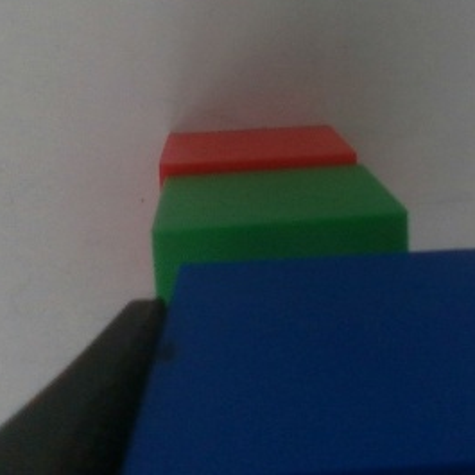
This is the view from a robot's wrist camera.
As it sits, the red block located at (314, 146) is 31 mm tall.
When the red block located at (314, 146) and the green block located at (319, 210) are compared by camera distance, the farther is the red block.
